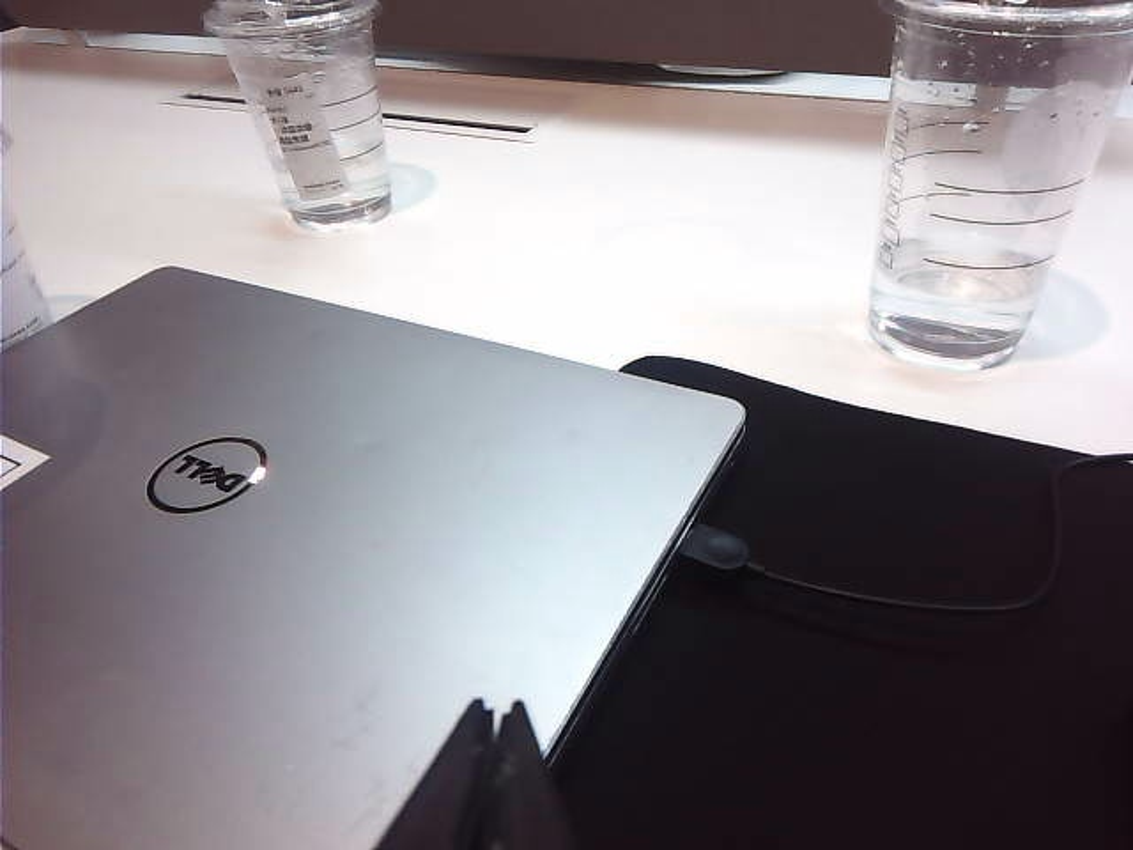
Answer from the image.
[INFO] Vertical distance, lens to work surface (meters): 0.206
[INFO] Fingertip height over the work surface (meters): 0.119
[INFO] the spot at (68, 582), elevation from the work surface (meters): 0.027
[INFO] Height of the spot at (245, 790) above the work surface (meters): 0.027
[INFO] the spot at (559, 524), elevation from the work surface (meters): 0.026
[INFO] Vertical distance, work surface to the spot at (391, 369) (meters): 0.027
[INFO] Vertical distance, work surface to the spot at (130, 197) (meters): 0.000
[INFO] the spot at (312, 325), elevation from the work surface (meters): 0.026
